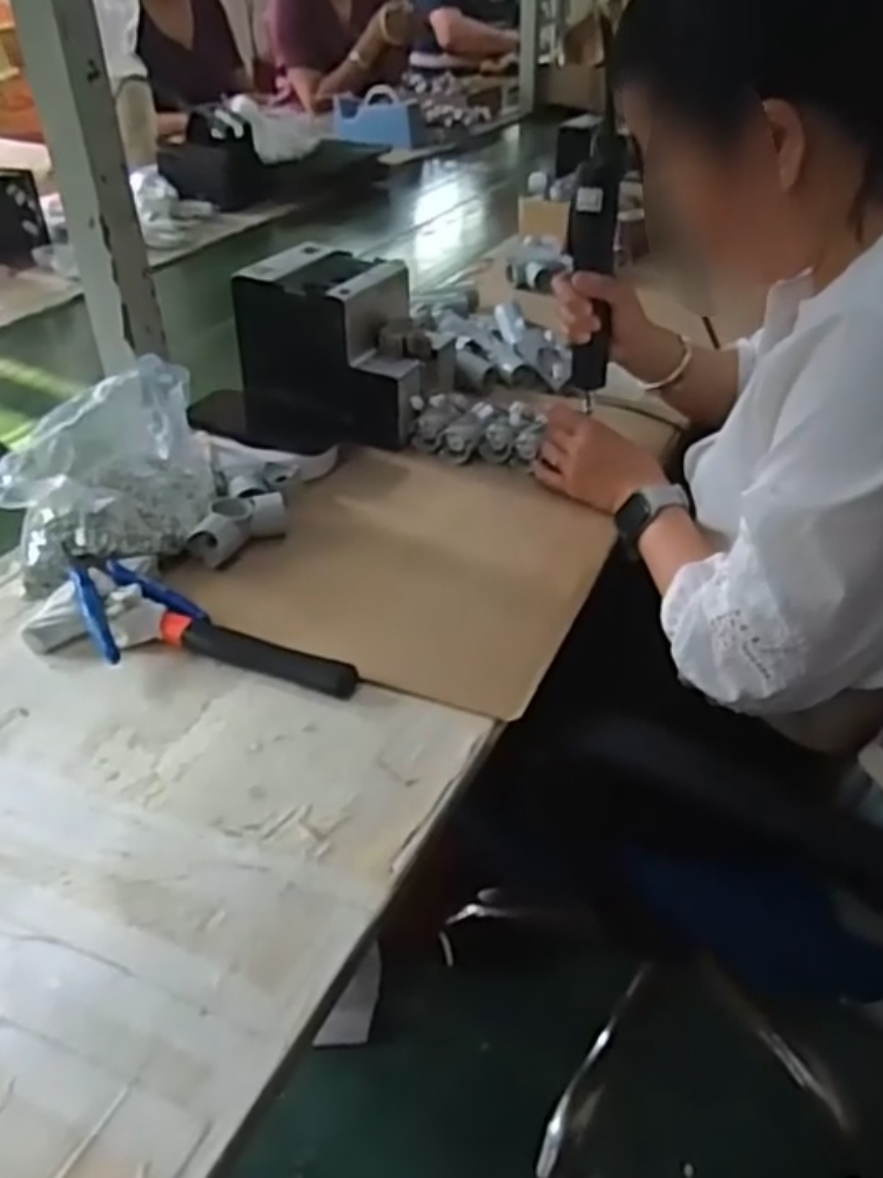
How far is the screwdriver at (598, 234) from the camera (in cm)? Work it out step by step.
Opposite edges: (608, 92), (587, 413)
Actual span across the view ≈ 28.3 cm
Span in pixels = sqrt((608 - 587)^2 + (413 - 92)^2) = 322 px
Focal length ≈ 950 px
Depth = focal length * actual span / span in pixels = 950 * 28.3 / 322 = 83.5 cm
